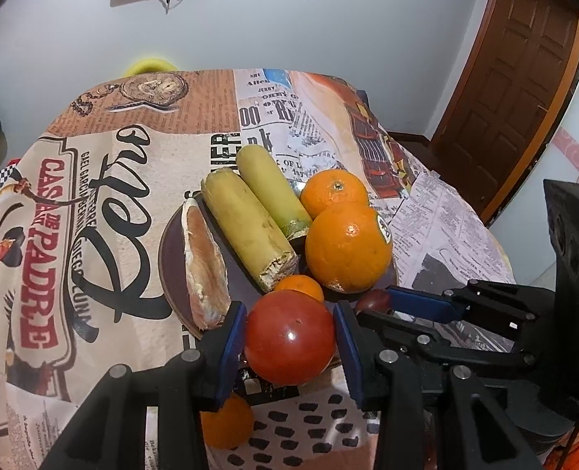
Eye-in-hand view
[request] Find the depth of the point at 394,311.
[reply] around 16.8 cm
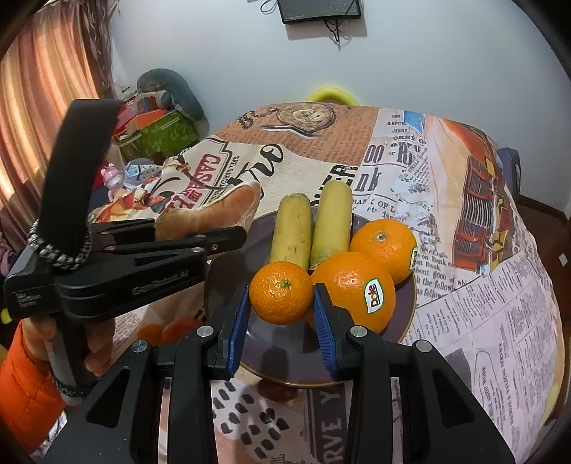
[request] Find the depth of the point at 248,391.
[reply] around 14.3 cm
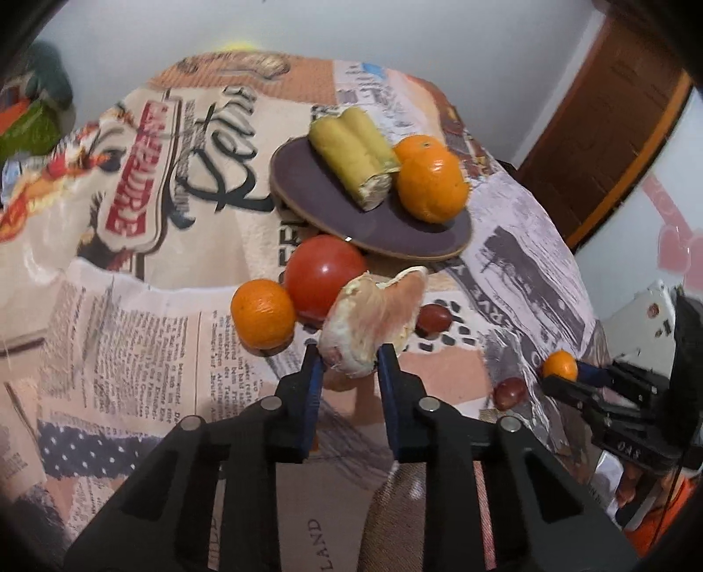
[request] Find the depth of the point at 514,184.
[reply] around 36.9 cm
